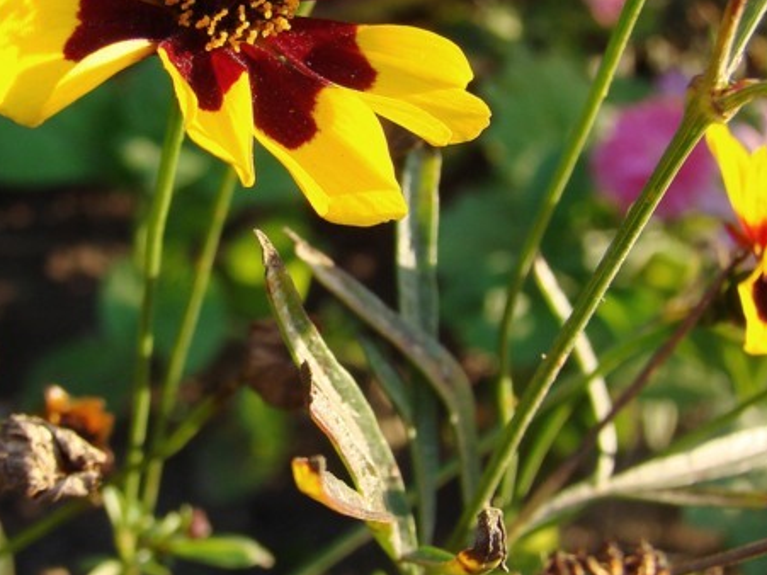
The camera is separated from the green leaf located at column 344, row 414 by 7 inches.
